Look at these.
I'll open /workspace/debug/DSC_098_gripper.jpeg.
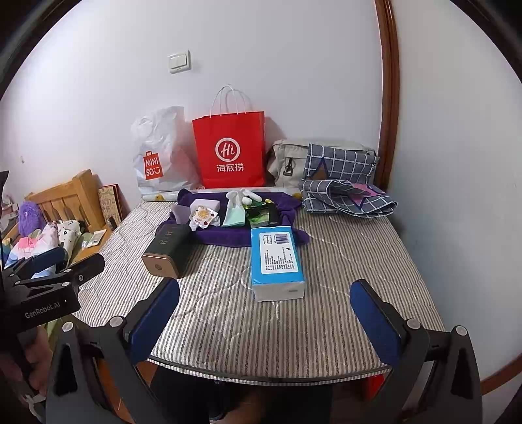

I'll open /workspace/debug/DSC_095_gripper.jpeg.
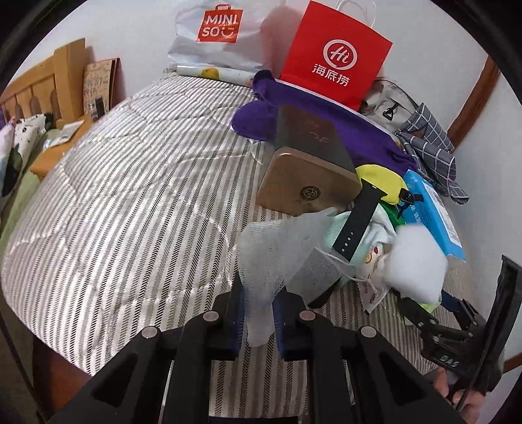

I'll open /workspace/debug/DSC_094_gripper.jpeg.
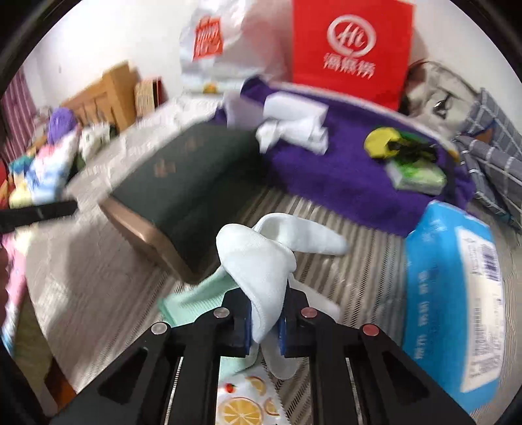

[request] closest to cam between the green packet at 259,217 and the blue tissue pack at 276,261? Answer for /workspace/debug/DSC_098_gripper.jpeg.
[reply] blue tissue pack
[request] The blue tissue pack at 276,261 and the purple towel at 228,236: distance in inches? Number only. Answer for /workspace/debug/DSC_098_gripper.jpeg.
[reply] 6.2
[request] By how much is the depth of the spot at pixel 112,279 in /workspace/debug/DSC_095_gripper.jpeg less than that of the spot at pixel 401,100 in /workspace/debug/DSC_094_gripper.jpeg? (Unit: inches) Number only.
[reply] 6.6
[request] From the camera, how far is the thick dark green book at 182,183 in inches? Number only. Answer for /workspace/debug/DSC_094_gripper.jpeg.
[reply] 4.6
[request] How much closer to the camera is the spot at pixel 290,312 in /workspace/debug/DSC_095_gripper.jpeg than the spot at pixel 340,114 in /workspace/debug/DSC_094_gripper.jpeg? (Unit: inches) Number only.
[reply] 7.5
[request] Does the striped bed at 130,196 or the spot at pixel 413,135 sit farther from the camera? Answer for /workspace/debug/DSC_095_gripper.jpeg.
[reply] spot at pixel 413,135
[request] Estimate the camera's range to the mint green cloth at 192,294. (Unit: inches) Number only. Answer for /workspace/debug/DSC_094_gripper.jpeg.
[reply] 4.8
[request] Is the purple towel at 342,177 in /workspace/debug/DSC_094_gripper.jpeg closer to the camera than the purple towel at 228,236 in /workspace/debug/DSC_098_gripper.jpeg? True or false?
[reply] true
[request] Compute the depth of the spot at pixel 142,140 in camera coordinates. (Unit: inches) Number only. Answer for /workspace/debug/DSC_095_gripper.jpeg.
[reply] 7.8
